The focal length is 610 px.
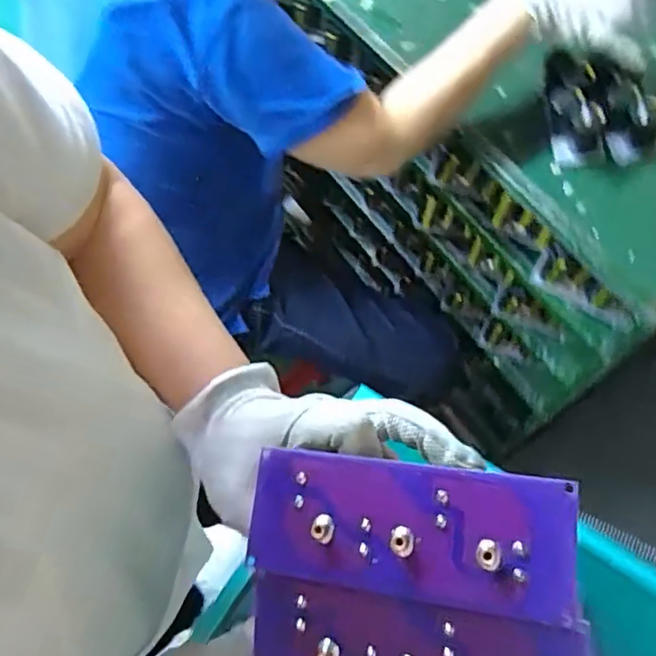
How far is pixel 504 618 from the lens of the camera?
0.796ft

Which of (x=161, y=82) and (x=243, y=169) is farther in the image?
(x=243, y=169)

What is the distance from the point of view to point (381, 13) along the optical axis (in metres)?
0.830

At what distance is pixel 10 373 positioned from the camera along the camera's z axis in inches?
9.06

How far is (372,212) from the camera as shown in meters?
1.114

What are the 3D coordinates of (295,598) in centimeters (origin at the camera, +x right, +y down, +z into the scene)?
(-1.4, 11.9, 27.1)

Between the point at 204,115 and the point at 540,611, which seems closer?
the point at 540,611

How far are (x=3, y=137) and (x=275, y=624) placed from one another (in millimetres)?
237

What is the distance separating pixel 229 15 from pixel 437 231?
47.9cm

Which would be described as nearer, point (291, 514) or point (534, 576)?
point (534, 576)

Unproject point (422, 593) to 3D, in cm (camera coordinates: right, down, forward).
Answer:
(3.9, 10.9, 25.3)

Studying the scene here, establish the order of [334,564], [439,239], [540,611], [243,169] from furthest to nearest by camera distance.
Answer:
1. [439,239]
2. [243,169]
3. [334,564]
4. [540,611]

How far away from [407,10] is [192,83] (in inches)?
15.64

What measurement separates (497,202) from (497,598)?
2.119ft

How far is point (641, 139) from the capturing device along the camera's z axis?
719 mm

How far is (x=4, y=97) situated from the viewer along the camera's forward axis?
0.798 feet

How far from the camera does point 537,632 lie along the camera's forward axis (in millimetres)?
239

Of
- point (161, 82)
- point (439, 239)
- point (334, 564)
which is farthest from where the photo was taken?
point (439, 239)

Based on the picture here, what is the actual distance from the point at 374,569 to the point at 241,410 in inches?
4.51

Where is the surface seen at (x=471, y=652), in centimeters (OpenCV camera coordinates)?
(5.8, 13.0, 24.8)

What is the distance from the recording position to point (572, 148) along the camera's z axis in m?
0.717

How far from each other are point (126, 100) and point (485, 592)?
579mm

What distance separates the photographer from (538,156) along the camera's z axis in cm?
74.9
